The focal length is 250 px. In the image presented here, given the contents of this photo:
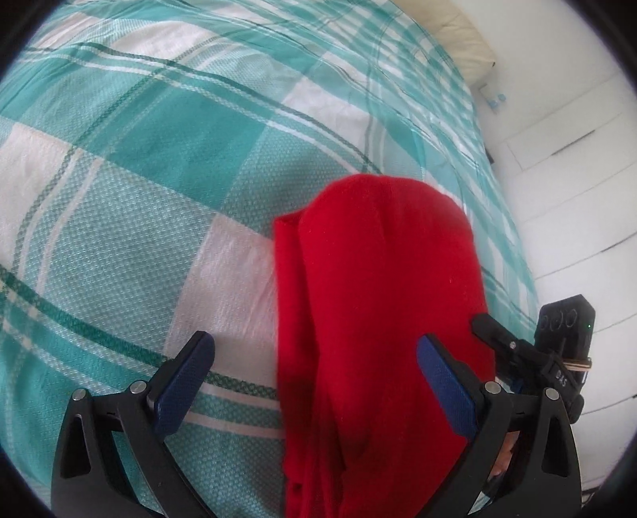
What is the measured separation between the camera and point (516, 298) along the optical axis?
355mm

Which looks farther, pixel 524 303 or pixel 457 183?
pixel 524 303

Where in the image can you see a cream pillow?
(458, 44)

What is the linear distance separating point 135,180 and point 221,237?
0.173 ft

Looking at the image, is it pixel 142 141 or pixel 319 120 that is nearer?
pixel 142 141

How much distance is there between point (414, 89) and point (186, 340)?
68.7 centimetres

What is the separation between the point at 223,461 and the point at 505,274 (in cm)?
46.3

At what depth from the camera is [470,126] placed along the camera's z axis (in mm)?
743

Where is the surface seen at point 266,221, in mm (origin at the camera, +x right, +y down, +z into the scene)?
(-25, -21, 120)

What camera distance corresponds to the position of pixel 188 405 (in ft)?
0.23

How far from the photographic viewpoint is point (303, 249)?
0.12 meters

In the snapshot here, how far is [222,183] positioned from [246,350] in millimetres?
80

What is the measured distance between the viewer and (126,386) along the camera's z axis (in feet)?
0.23

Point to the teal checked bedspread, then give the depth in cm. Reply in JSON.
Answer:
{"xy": [159, 179], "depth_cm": 9.4}

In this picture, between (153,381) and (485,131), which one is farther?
(485,131)

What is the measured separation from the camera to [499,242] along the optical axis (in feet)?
1.23

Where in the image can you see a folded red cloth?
(382, 319)

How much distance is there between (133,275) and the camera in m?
0.08

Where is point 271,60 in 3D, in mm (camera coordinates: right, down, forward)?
(-40, -184, 163)

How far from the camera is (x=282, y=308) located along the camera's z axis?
116 millimetres
